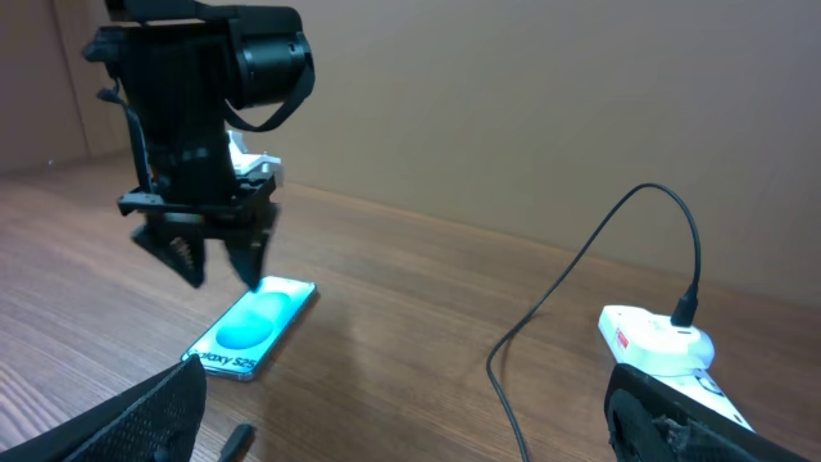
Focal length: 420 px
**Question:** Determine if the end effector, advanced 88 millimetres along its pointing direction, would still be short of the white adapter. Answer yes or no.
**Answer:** yes

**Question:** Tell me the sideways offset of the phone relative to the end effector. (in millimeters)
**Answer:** left: 152

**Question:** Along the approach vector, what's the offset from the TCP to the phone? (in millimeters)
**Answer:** 216

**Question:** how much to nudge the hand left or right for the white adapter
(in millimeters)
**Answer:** right: 206

